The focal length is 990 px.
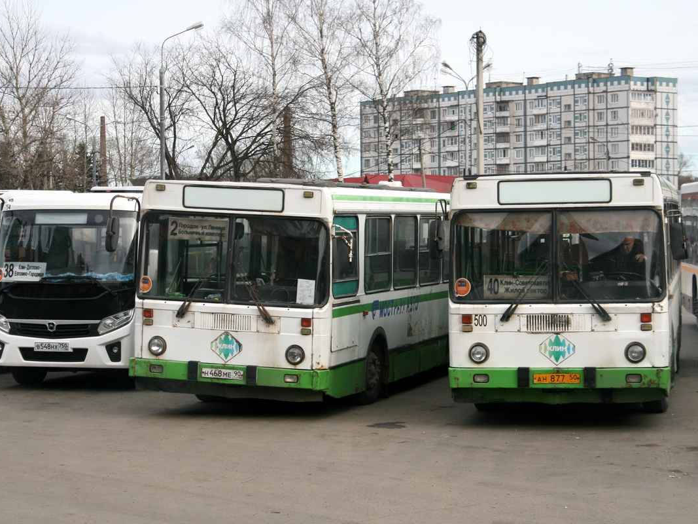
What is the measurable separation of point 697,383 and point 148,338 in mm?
7627

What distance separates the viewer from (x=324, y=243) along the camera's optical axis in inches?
420

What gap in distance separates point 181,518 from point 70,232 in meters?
7.64

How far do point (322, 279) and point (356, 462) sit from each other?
2.53 meters

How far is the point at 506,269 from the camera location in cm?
998

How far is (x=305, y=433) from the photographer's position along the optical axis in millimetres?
10213

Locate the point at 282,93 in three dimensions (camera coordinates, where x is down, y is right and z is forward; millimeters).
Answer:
(-6620, -2606, 39228)

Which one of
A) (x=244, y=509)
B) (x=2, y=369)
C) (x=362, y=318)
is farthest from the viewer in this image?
(x=2, y=369)

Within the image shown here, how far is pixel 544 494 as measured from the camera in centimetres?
733

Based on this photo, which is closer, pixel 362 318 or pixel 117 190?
pixel 362 318

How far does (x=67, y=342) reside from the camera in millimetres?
13068

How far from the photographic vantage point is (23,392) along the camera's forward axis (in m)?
13.7

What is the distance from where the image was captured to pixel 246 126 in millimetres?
40297

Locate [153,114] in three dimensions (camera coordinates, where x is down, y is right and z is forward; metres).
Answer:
(-6.31, -8.40, 42.72)

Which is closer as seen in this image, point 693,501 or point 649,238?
point 693,501

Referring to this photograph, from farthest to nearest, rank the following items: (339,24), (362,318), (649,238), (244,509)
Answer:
(339,24)
(362,318)
(649,238)
(244,509)

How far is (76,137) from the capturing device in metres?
55.9

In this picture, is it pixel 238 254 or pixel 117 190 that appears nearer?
pixel 238 254

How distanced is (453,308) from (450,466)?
2.01 meters

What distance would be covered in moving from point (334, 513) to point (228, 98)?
113 ft

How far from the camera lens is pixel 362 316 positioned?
38.0ft

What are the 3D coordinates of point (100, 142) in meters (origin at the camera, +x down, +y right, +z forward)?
(-7.27, -15.14, 60.59)

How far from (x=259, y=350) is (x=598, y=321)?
355 centimetres
